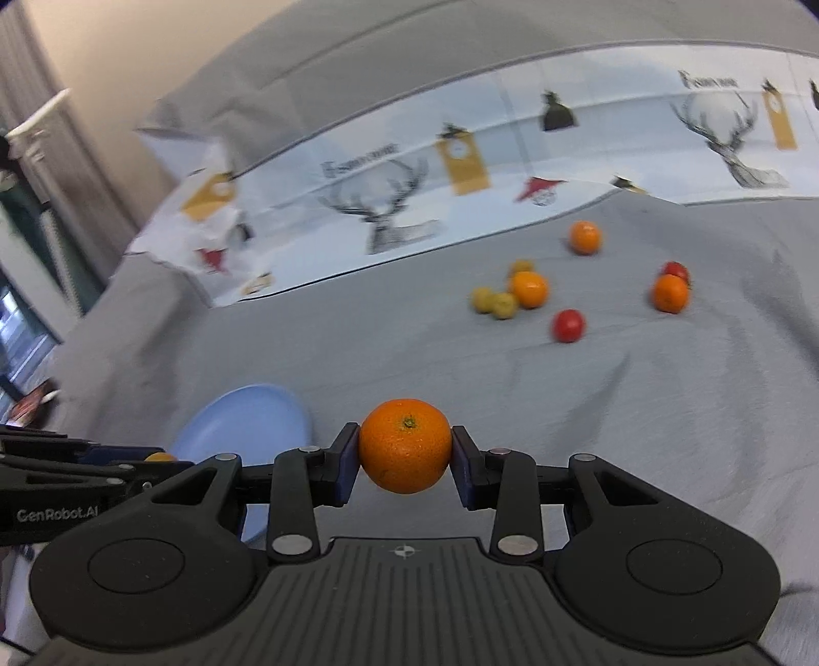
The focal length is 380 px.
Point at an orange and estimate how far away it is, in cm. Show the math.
Location: (405, 438)
Opposite edges: (404, 398), (404, 493)
Size in pixels = 493 - 398 = 95 px
Physical size ≈ 3.3 cm
Distance = focal length · physical size / size in pixels = 380 · 3.3 / 95 = 13.2 cm
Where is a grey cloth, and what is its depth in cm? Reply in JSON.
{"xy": [320, 63], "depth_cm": 47.2}
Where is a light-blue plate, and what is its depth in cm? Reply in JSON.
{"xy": [257, 421], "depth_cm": 38.8}
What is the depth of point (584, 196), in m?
0.441
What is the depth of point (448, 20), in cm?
40.4
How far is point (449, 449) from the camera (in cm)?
12.6
